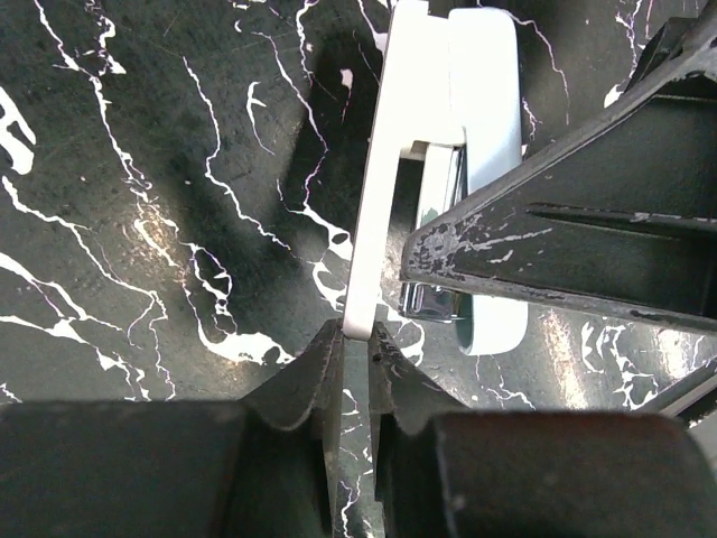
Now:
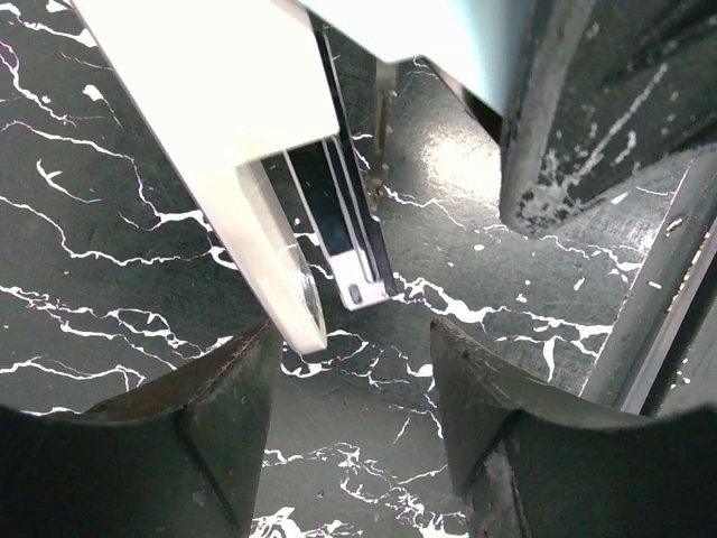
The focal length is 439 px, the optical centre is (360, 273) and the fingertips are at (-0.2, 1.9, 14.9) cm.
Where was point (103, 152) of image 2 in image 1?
[311, 125]
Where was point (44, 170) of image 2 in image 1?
[253, 92]
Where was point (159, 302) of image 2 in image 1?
[241, 269]
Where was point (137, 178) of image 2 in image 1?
[316, 165]
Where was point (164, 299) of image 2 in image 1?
[246, 270]
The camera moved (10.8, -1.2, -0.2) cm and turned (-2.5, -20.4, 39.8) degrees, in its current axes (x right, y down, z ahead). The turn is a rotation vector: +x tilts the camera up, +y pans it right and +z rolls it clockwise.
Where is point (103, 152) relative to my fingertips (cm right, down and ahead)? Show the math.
Same point in image 1: (311, 125)
Lens distortion: small
Without the rotation = (311, 125) rotated by (2.5, 20.4, -39.8) degrees = (366, 121)
Shift in x = 366 - 103 = 263 px
Pixels from centre = 366 - 360 = 6 px
Depth = (focal length * move right - pixels from centre * move ahead) / shift = (439 * 10.8 - 6 * (-0.2)) / 263 = (4741.2 - (-1.2)) / 263 = 4742.4 / 263 = 18.0 cm
Right of the camera ≈ -10.7 cm
Down from the camera ≈ -5.0 cm
From the fingertips = (right, down, depth) - fingertips = (-10.7, -5.0, 18.0) - (-0.2, 1.9, 14.9) = (-10.5, -6.9, 3.1) cm
Is that point where the fingertips would close? no
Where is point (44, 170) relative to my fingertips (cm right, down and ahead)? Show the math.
Same point in image 1: (253, 92)
Lens distortion: small
Without the rotation = (253, 92) rotated by (2.5, 20.4, -39.8) degrees = (307, 138)
Shift in x = 307 - 44 = 263 px
Pixels from centre = 307 - 360 = -53 px
Depth = (focal length * move right - pixels from centre * move ahead) / shift = (439 * 10.8 - (-53) * (-0.2)) / 263 = (4741.2 - 10.6) / 263 = 4730.6 / 263 = 18.0 cm
Right of the camera ≈ -13.2 cm
Down from the camera ≈ -4.3 cm
From the fingertips = (right, down, depth) - fingertips = (-13.2, -4.3, 18.0) - (-0.2, 1.9, 14.9) = (-13.0, -6.2, 3.1) cm
Is that point where the fingertips would close? no
